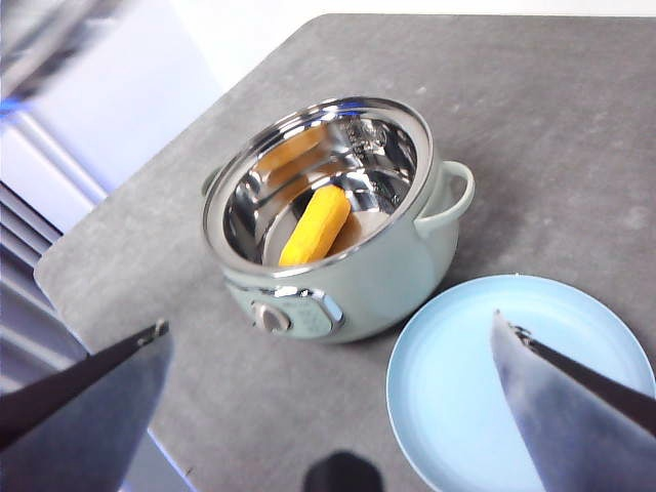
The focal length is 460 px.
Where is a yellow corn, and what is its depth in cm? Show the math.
Position in the image: (326, 212)
Endpoints: (299, 221), (333, 240)
Size in the image = √((333 − 299)² + (240 − 221)²) = 39 px
True size ≈ 4.1 cm
Depth = focal length × true size / size in the image = 460 × 4.1 / 39 = 48.4 cm
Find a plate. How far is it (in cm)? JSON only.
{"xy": [458, 438], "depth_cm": 37.2}
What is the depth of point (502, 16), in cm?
75.5
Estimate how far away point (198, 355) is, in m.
0.533
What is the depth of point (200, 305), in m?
0.583
